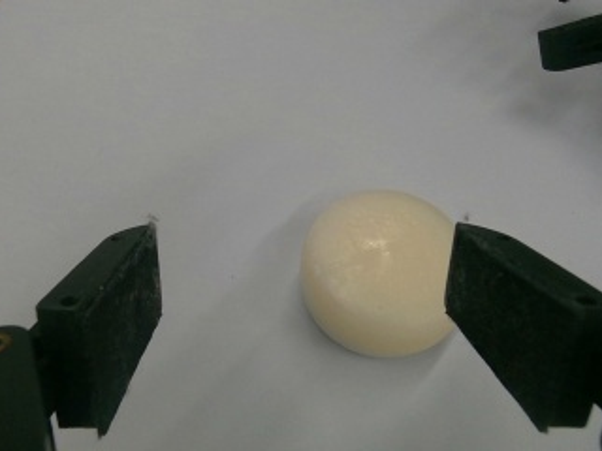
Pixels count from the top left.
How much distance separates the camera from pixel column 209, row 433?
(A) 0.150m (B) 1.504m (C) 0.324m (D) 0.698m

A

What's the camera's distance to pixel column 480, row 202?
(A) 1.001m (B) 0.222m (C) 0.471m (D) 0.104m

B

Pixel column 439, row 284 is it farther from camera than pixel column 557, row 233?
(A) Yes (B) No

B

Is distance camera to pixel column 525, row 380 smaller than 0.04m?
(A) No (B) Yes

A

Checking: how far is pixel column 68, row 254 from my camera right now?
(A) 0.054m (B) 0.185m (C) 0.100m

B

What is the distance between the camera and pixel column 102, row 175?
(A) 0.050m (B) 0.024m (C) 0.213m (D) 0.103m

C

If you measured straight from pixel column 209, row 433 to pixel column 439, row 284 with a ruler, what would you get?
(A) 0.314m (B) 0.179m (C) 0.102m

C

